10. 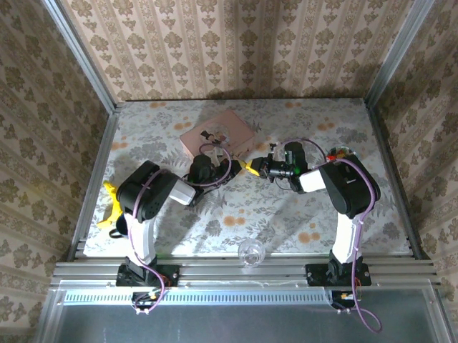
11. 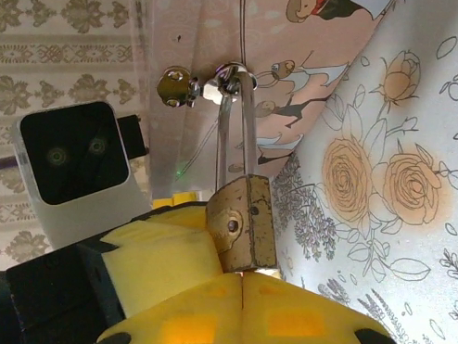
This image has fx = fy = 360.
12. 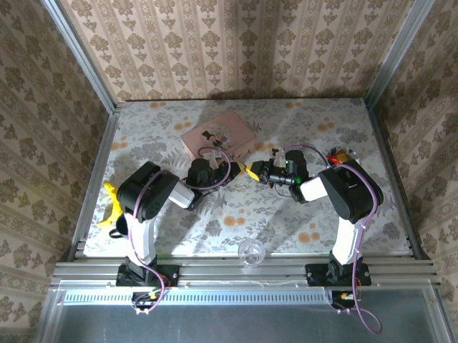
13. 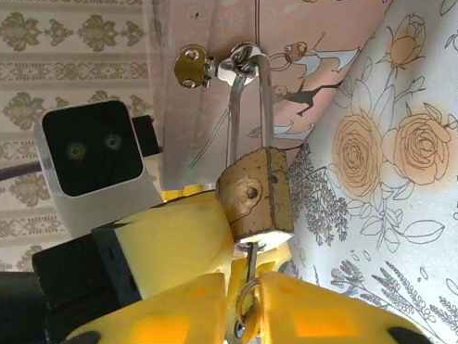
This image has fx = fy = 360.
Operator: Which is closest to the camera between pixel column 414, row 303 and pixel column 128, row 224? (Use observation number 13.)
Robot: pixel column 128, row 224
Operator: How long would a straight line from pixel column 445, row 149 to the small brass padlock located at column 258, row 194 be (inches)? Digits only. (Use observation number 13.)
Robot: 2.7
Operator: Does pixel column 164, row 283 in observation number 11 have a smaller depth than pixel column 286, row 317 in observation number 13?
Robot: Nope.
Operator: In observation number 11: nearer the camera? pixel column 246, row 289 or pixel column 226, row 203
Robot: pixel column 246, row 289
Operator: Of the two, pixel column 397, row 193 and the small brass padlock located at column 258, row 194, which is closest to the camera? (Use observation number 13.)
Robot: small brass padlock located at column 258, row 194
